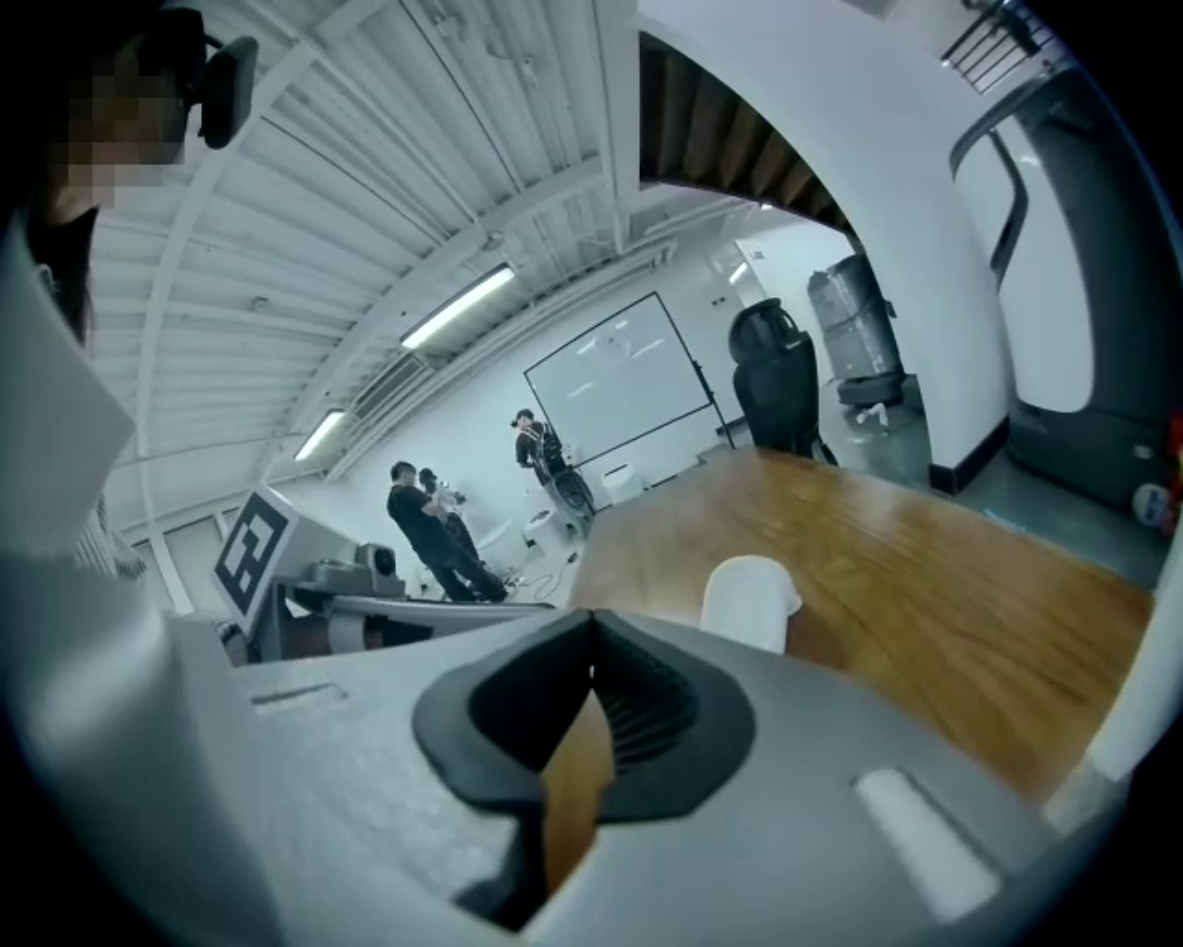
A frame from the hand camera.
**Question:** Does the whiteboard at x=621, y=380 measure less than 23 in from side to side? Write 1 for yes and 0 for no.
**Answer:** 0

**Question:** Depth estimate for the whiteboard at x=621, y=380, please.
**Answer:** Approximately 2.016 m

